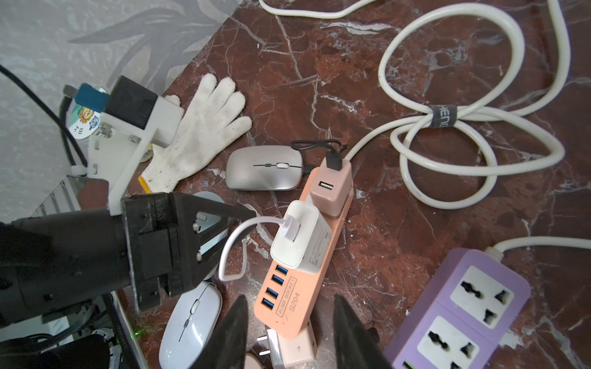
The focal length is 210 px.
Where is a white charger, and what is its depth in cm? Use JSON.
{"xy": [303, 236], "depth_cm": 15.2}
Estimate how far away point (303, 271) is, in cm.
16.4
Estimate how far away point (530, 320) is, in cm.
18.4
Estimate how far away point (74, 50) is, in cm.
31.3
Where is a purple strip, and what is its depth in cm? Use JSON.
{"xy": [460, 303], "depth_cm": 17.7}
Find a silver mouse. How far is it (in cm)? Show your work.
Pixel: (264, 168)
Edge pixels: (226, 168), (302, 168)
Apparent size = 302 - 226 = 76 px
Physical size: about 10.2 cm
Depth = focal length * physical size / apparent size = 210 * 10.2 / 76 = 28.2 cm
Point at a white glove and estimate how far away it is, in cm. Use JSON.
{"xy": [205, 128], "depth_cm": 32.9}
